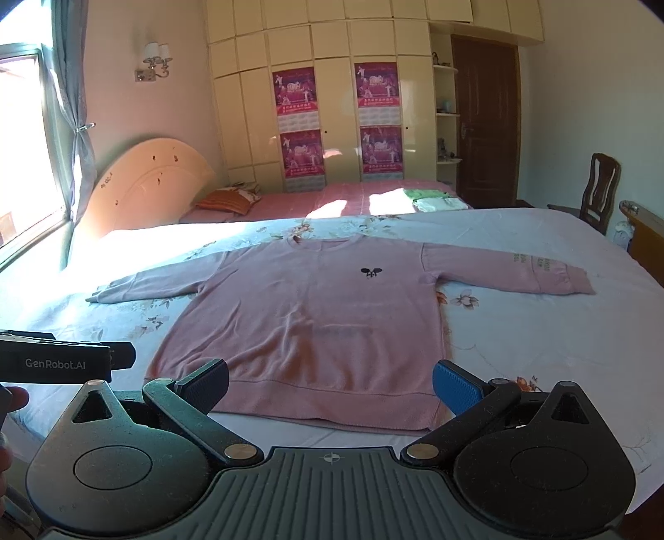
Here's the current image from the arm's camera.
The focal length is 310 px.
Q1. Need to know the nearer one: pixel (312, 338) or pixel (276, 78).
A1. pixel (312, 338)

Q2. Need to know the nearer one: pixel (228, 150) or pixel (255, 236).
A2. pixel (255, 236)

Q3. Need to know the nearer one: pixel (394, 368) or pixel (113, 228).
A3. pixel (394, 368)

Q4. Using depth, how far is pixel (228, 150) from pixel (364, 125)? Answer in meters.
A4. 1.35 metres

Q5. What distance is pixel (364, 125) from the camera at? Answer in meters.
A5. 2.62 metres

